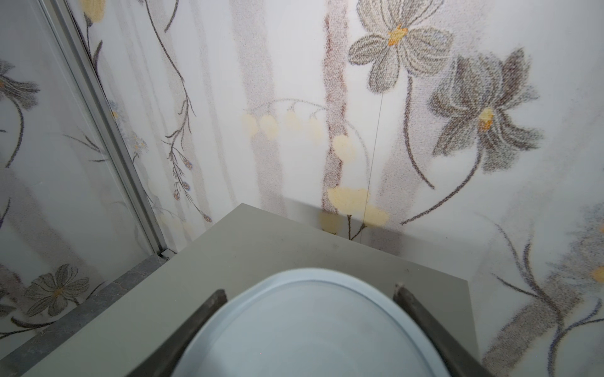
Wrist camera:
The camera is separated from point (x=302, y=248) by 177 mm.
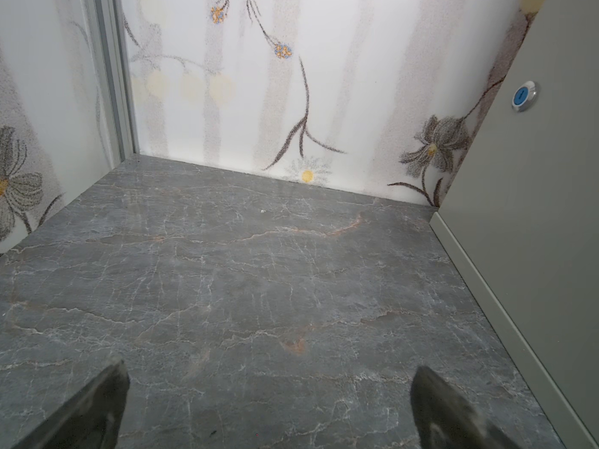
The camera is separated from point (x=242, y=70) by 414 mm.
